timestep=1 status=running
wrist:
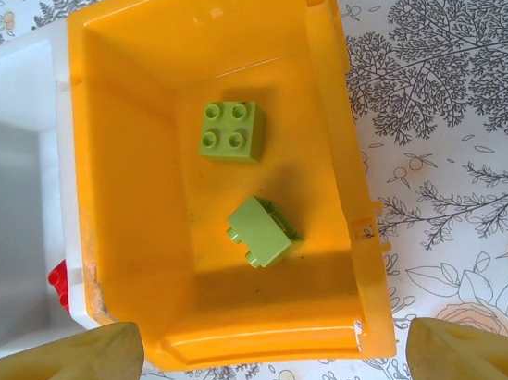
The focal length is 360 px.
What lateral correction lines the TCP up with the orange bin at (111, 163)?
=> Left by 3.0 inches
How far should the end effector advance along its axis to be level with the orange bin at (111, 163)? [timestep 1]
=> ~3.7 inches
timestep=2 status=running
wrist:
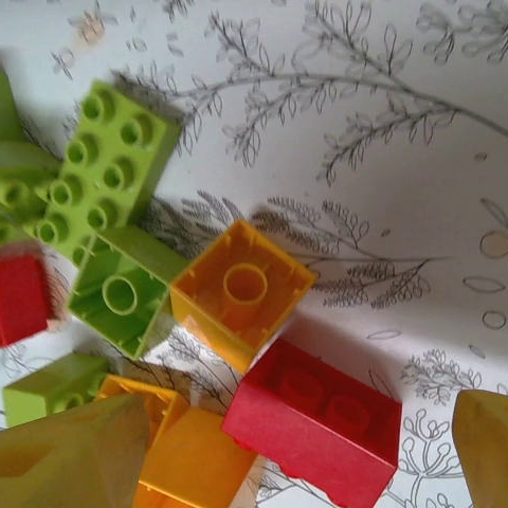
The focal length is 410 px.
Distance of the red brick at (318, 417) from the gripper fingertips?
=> ~0.9 inches
